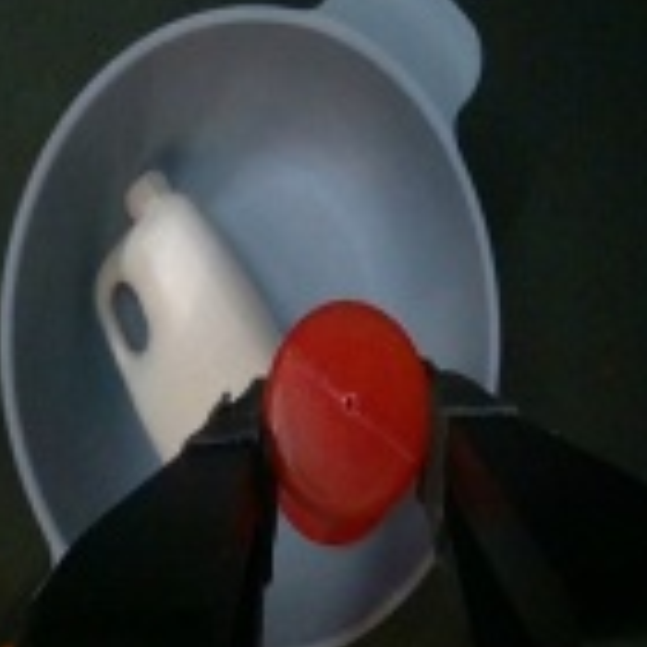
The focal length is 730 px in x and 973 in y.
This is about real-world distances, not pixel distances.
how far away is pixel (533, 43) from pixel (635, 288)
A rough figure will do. Approx. 7 cm.
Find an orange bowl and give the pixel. There isn't an orange bowl in this view.
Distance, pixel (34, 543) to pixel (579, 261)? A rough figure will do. Approx. 19 cm.
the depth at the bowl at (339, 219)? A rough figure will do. Approx. 22 cm.
